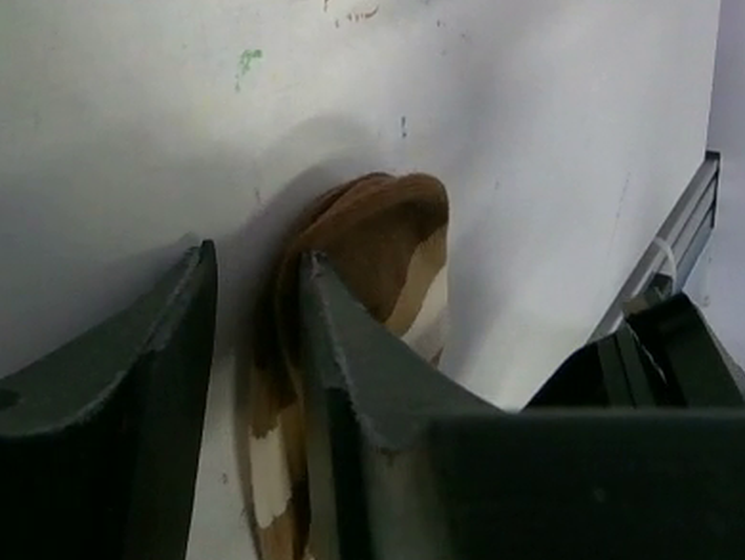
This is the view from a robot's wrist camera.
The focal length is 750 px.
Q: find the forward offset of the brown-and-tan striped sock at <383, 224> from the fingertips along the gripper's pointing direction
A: about 2.9 cm
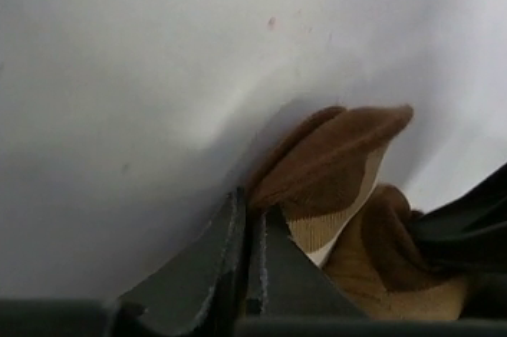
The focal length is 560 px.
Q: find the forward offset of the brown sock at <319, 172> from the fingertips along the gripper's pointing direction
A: about 1.0 cm
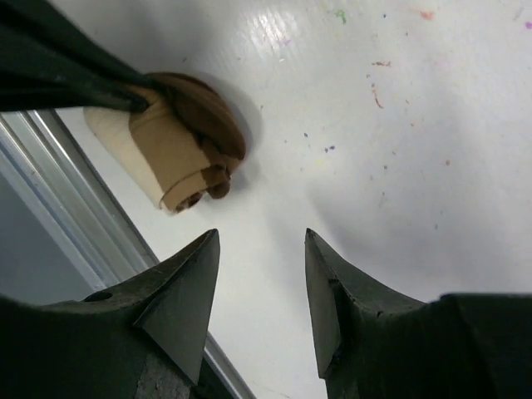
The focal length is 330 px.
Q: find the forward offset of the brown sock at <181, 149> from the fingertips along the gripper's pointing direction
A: about 5.7 cm
